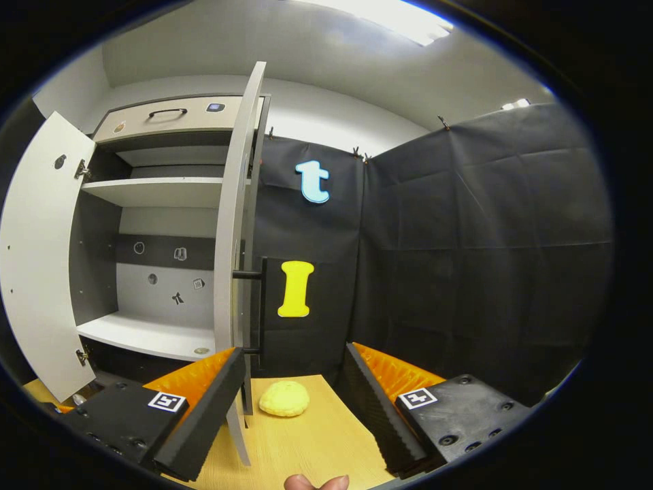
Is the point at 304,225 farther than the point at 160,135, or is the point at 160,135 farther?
the point at 304,225

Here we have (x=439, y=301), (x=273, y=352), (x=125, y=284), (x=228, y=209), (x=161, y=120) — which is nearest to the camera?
(x=228, y=209)

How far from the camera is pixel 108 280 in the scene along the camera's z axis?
446 millimetres

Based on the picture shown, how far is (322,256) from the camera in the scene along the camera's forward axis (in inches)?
45.03

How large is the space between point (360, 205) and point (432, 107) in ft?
9.20

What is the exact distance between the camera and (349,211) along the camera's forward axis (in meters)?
1.24

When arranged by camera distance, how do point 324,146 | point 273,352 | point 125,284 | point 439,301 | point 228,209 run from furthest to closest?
point 324,146
point 273,352
point 439,301
point 125,284
point 228,209

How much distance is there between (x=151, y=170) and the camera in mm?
566

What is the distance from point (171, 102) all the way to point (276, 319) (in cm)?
111.2

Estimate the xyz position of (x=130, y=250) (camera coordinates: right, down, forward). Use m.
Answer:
(-0.681, 0.018, 0.539)

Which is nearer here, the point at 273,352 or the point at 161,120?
the point at 161,120

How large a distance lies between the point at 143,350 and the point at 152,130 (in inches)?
24.87

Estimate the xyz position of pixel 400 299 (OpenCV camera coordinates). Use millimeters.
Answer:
(350, 276, 939)

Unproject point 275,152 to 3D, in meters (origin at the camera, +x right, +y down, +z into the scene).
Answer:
(-0.263, -0.591, 1.092)

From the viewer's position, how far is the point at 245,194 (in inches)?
16.04

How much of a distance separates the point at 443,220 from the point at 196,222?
0.94 meters

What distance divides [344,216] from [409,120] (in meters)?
2.98

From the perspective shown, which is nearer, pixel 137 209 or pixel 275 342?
pixel 137 209

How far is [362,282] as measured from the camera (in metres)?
1.17

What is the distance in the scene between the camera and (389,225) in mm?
1083

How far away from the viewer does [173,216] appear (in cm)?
61.6

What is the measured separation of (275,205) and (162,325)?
804 mm

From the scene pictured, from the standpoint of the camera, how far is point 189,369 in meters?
0.09
